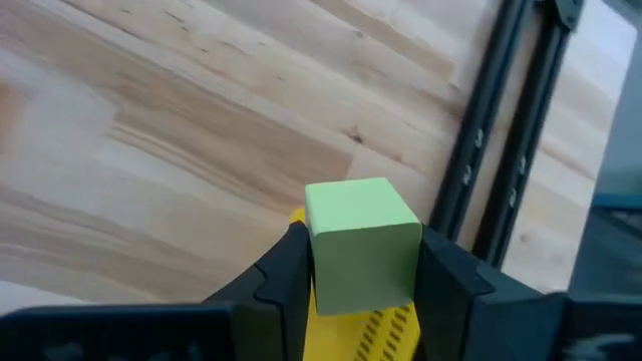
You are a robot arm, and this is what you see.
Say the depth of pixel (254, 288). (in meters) 0.064
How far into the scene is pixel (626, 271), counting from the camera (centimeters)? 138.9
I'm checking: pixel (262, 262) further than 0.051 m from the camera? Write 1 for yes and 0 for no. 1
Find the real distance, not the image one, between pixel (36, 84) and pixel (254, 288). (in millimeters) 239
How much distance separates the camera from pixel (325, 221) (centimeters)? 8.9
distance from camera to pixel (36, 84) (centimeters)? 20.6
